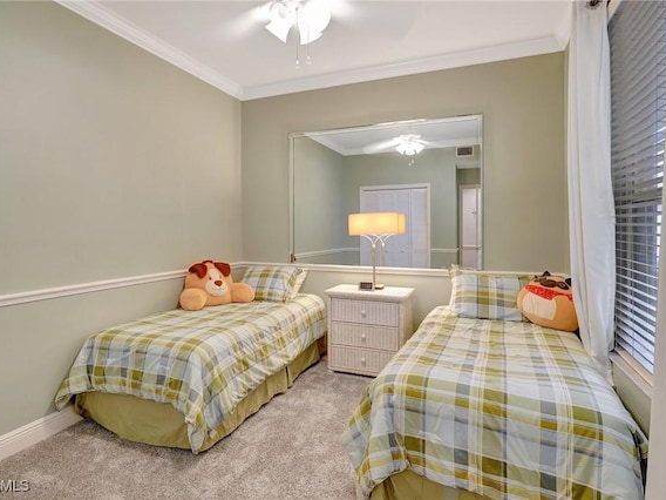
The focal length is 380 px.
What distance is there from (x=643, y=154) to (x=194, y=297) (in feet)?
9.35

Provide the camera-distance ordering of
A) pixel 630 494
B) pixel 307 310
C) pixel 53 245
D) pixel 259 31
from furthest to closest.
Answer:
pixel 307 310
pixel 259 31
pixel 53 245
pixel 630 494

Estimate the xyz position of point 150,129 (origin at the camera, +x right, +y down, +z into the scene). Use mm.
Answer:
(-1394, -917, 2856)

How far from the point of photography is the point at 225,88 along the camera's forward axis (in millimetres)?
3627

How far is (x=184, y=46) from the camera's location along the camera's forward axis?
9.57 ft

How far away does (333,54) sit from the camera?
308 cm

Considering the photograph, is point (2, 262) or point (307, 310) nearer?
point (2, 262)

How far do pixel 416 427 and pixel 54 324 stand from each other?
2.13 m

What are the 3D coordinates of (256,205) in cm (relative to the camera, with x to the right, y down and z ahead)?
(-80, -45, 389)

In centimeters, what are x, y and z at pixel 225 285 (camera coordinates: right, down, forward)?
(-91, 30, 317)

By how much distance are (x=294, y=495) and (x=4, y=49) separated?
2.69 meters

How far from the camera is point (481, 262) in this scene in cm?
314

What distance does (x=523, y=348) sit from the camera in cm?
196

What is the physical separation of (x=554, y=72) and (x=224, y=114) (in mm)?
2825

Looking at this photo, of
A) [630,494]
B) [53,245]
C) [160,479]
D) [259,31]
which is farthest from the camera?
[259,31]

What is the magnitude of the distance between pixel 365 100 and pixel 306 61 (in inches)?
24.6

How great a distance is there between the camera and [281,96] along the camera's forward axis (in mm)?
3740

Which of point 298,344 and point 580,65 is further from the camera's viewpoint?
point 298,344

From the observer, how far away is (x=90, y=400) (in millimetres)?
2281

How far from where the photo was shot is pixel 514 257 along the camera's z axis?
10.0 feet

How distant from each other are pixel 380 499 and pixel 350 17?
276 cm

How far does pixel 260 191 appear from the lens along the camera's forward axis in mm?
3863

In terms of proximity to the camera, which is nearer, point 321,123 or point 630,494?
point 630,494
